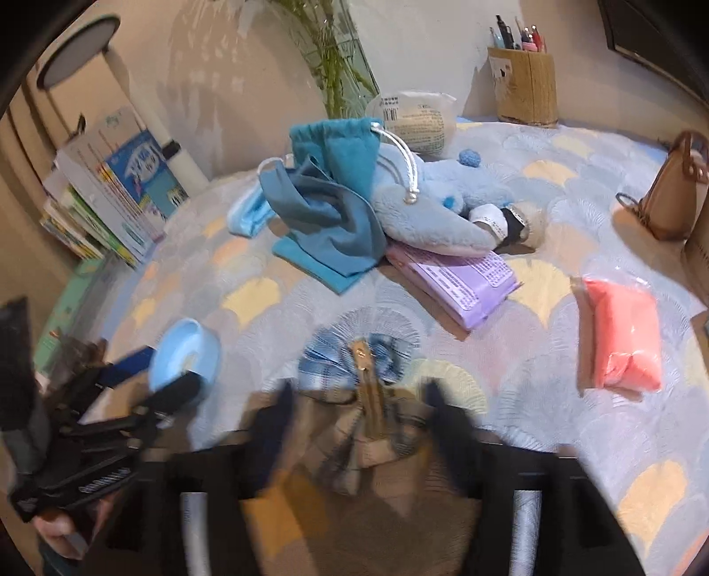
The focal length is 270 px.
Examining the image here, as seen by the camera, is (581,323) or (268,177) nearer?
(581,323)

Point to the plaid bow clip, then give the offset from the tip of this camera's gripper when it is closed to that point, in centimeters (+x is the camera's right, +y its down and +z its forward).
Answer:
[359,359], offset (0.0, -1.3, 1.1)

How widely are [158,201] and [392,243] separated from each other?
0.50 metres

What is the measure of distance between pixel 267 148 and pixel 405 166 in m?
0.38

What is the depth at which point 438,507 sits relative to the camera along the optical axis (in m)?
0.09

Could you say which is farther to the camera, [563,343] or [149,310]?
[149,310]

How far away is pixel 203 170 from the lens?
443mm

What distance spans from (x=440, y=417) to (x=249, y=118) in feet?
1.66

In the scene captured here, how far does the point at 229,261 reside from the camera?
24.5cm

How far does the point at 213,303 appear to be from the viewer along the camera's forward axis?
0.21 metres

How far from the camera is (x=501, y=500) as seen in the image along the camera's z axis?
0.161ft

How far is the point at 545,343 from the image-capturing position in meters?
0.11

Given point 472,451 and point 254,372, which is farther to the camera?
point 254,372

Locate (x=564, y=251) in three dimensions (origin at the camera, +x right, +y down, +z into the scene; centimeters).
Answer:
(13.4, -4.1, 13.7)

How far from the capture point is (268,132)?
0.38 m

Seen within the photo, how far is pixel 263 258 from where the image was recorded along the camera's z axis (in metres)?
0.23

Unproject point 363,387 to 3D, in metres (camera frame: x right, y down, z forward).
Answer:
(0.003, 0.036, 0.133)

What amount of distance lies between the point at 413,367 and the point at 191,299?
0.715 ft
